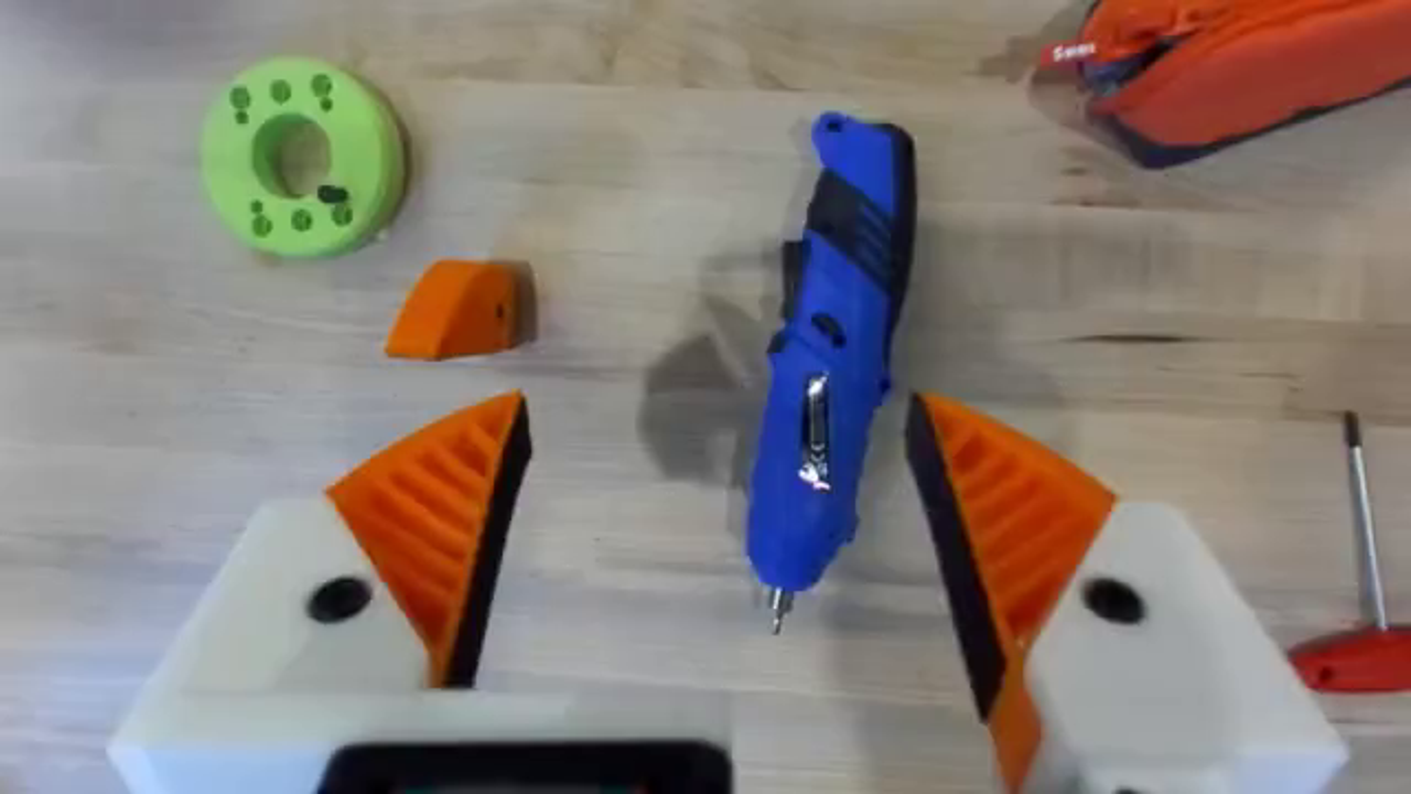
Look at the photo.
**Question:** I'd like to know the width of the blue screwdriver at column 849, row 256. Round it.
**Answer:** around 0.05 meters

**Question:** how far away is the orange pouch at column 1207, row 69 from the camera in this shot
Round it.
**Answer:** around 0.28 meters

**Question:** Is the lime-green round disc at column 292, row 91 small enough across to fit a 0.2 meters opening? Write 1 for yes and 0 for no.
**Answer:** 1

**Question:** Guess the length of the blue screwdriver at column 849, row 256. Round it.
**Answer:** around 0.22 meters

